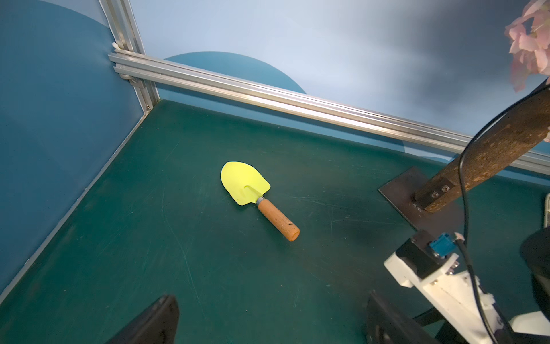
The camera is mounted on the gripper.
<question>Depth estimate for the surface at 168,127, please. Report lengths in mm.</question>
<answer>Depth: 410 millimeters.</answer>
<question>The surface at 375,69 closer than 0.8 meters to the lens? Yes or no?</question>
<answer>yes</answer>
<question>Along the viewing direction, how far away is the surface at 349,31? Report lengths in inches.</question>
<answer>The depth is 13.2 inches.</answer>
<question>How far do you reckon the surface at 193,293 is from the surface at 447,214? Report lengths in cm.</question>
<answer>It comes to 48.2 centimeters.</answer>
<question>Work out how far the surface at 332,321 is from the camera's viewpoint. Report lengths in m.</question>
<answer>0.258 meters, roughly.</answer>
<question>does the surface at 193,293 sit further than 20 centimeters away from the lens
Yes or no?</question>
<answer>yes</answer>
